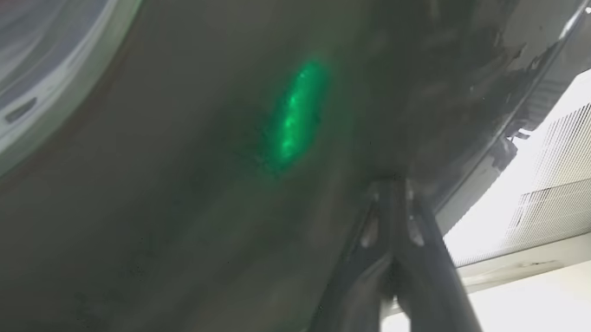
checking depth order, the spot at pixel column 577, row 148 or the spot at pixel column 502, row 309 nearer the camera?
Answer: The spot at pixel column 577, row 148.
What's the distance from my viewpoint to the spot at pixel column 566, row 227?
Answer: Roughly 8.1 feet.
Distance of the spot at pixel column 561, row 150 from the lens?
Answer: Roughly 6.1 feet.
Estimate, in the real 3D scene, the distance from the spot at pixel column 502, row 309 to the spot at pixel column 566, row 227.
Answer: Roughly 2.3 feet.
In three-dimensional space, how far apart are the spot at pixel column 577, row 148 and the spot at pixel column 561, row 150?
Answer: Roughly 0.3 feet.
